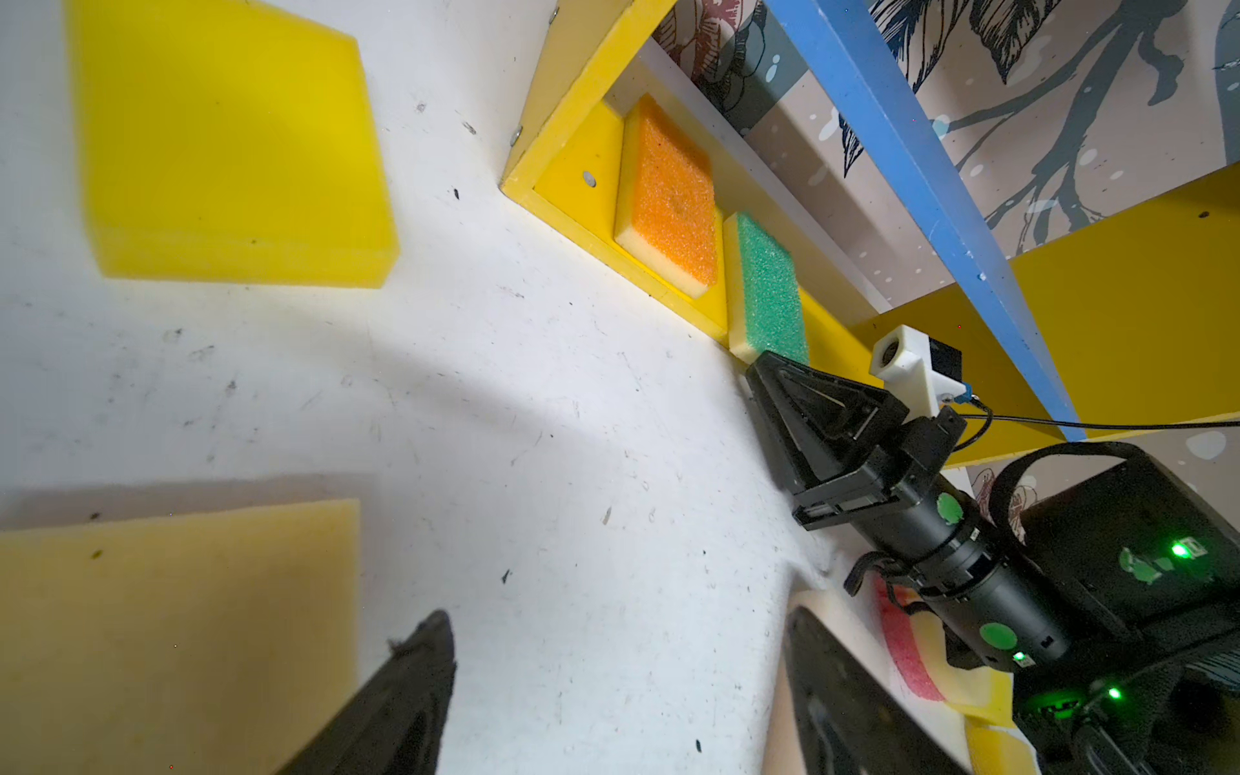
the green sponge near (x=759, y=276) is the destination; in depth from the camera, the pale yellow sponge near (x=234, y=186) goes farther
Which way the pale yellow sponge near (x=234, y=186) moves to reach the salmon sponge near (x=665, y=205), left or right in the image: right.
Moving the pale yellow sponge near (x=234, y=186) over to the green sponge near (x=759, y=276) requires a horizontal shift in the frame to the right.
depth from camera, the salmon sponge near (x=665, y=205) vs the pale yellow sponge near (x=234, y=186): farther
